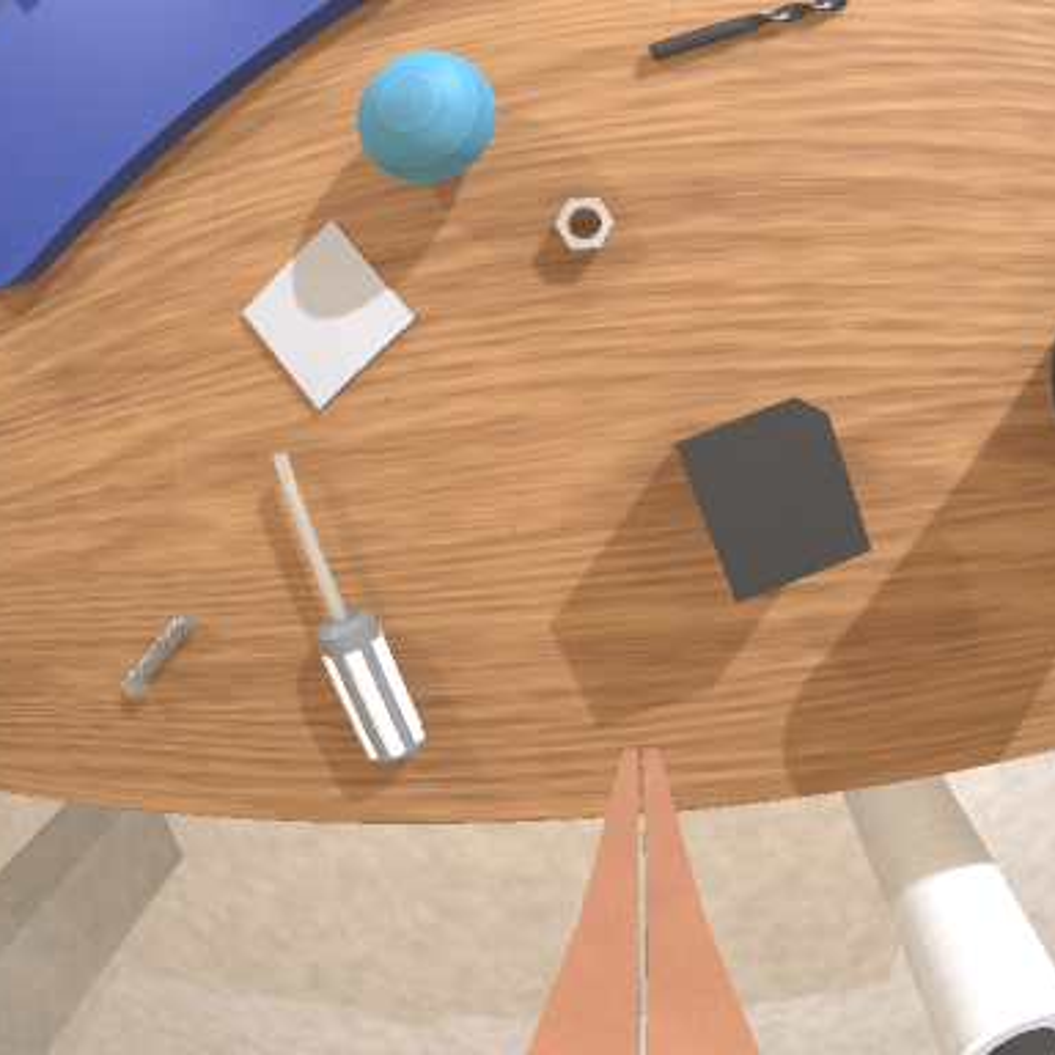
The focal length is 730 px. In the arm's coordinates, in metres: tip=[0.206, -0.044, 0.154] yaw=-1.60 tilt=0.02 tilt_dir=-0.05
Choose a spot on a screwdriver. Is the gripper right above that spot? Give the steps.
Screwdriver: pixel (355, 652)
Spot straight below the gripper: (638, 538)
Offset right in the picture ≈ -0.098 m
Offset up in the picture ≈ -0.033 m
Picture right, in the arm's axes = (cos(yaw), sin(yaw)) = (cos(-1.60), sin(-1.60)) = (-0.029, -1.000)
Picture up, in the arm's axes = (-sin(yaw), cos(yaw)) = (1.000, -0.029)
Move = offset right * picture right + offset up * picture up = -0.098 * (-0.029, -1.000) + (-0.033) * (1.000, -0.029) = (-0.030, 0.099) m
Goal = tip + move = (0.206, -0.044) + (-0.030, 0.099) = (0.176, 0.055) m
Length of the move = sqrt((-0.030)^2 + 0.099^2) = 0.103 m
Lined up (within 0.02 m)? 0.103 >= 0.02, so no
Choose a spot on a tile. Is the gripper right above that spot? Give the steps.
Tile: pixel (328, 314)
Spot straight below the gripper: (638, 538)
Offset right in the picture ≈ -0.104 m
Offset up in the picture ≈ 0.082 m
Picture right, in the arm's axes = (cos(yaw), sin(yaw)) = (cos(-1.60), sin(-1.60)) = (-0.029, -1.000)
Picture up, in the arm's axes = (-sin(yaw), cos(yaw)) = (1.000, -0.029)
Move = offset right * picture right + offset up * picture up = -0.104 * (-0.029, -1.000) + 0.082 * (1.000, -0.029) = (0.085, 0.102) m
Goal = tip + move = (0.206, -0.044) + (0.085, 0.102) = (0.291, 0.058) m
Length of the move = sqrt(0.085^2 + 0.102^2) = 0.133 m
Lined up (within 0.02 m)? 0.133 >= 0.02, so no
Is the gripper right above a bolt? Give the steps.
Bolt: pixel (155, 655)
Spot straight below the gripper: (638, 538)
Offset right in the picture ≈ -0.201 m
Offset up in the picture ≈ -0.046 m
Picture right, in the arm's axes = (cos(yaw), sin(yaw)) = (cos(-1.60), sin(-1.60)) = (-0.029, -1.000)
Picture up, in the arm's axes = (-sin(yaw), cos(yaw)) = (1.000, -0.029)
Move = offset right * picture right + offset up * picture up = -0.201 * (-0.029, -1.000) + (-0.046) * (1.000, -0.029) = (-0.040, 0.202) m
Goal = tip + move = (0.206, -0.044) + (-0.040, 0.202) = (0.166, 0.158) m
Length of the move = sqrt((-0.040)^2 + 0.202^2) = 0.206 m
Lined up (within 0.02 m)? 0.206 >= 0.02, so no
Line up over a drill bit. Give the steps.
Drill bit: pixel (737, 28)
Spot straight below the gripper: (638, 538)
Offset right in the picture ≈ 0.034 m
Offset up in the picture ≈ 0.174 m
Picture right, in the arm's axes = (cos(yaw), sin(yaw)) = (cos(-1.60), sin(-1.60)) = (-0.029, -1.000)
Picture up, in the arm's axes = (-sin(yaw), cos(yaw)) = (1.000, -0.029)
Move = offset right * picture right + offset up * picture up = 0.034 * (-0.029, -1.000) + 0.174 * (1.000, -0.029) = (0.173, -0.039) m
Goal = tip + move = (0.206, -0.044) + (0.173, -0.039) = (0.379, -0.083) m
Length of the move = sqrt(0.173^2 + (-0.039)^2) = 0.177 m
Lined up before the move (within 0.02 m)? 0.177 >= 0.02, so no
